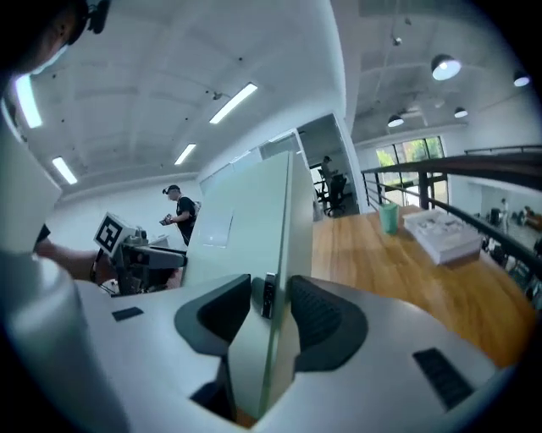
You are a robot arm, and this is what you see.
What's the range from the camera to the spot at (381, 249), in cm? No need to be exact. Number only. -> 32
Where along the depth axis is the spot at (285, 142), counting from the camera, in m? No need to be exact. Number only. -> 2.77
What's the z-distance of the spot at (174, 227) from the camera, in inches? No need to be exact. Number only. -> 149
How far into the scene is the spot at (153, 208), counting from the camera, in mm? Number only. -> 3329
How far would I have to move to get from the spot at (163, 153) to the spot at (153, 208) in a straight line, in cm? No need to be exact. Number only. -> 197
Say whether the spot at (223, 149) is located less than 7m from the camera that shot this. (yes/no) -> Yes.
